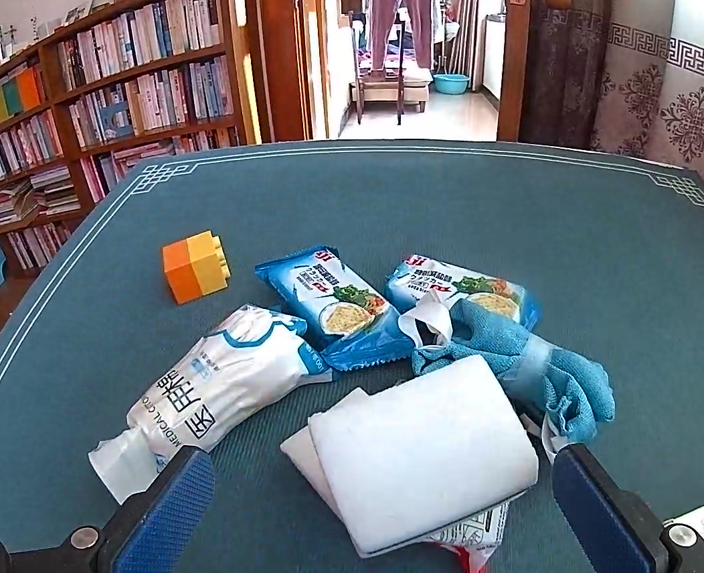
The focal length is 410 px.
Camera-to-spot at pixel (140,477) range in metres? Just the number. 0.152
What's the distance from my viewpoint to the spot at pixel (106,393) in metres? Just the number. 0.225
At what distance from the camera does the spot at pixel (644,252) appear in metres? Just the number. 0.292
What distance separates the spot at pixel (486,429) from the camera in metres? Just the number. 0.110
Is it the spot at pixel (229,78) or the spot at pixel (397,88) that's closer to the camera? spot at pixel (229,78)
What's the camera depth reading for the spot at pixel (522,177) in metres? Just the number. 0.390
